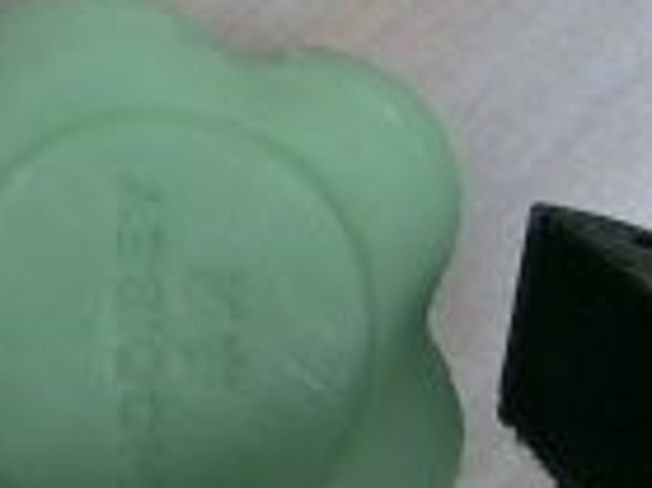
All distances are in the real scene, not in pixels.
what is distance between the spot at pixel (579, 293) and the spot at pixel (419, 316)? 0.013 m.
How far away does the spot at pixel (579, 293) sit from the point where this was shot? 0.095 m.
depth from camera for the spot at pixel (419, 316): 0.097 m.
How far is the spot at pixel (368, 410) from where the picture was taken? 0.097 m.
